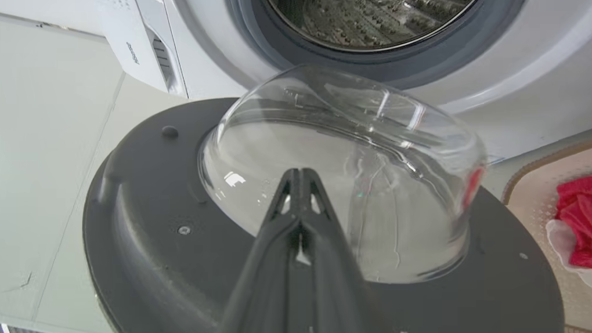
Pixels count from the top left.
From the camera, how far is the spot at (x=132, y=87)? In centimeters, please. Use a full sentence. The spot at (x=132, y=87) is at a depth of 120.6 cm.
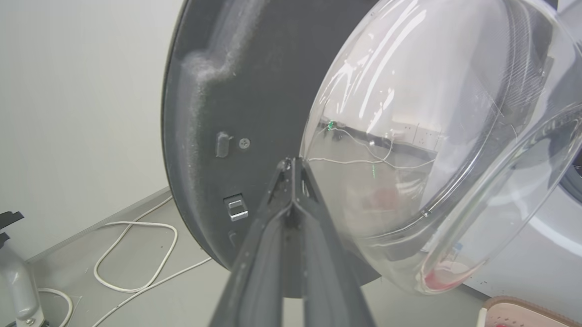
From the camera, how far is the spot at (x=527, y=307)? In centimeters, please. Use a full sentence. The spot at (x=527, y=307) is at a depth of 42.3 cm.
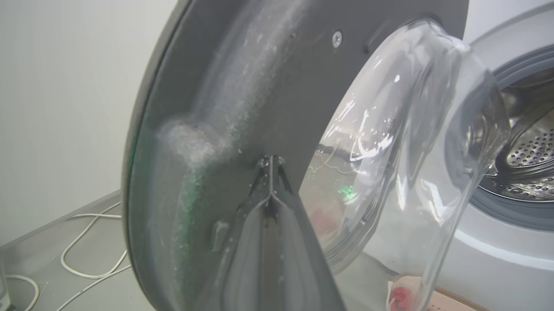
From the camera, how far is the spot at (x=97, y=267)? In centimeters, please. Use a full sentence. The spot at (x=97, y=267) is at a depth of 61.9 cm.
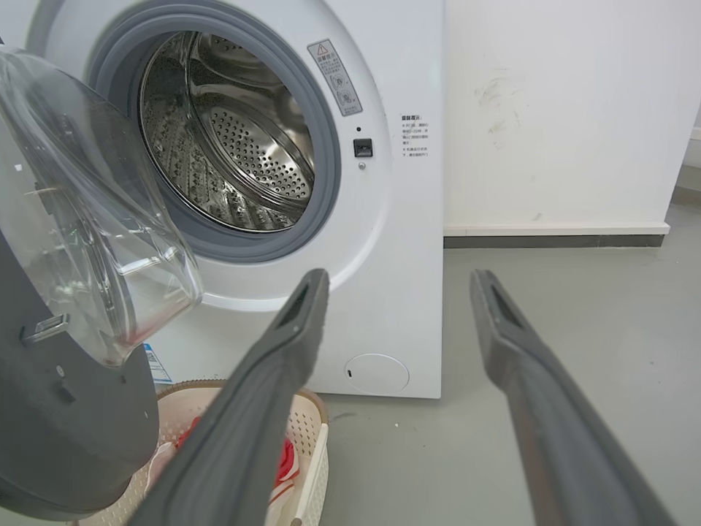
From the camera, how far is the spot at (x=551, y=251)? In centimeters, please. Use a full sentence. The spot at (x=551, y=251) is at a depth of 105.6 cm.
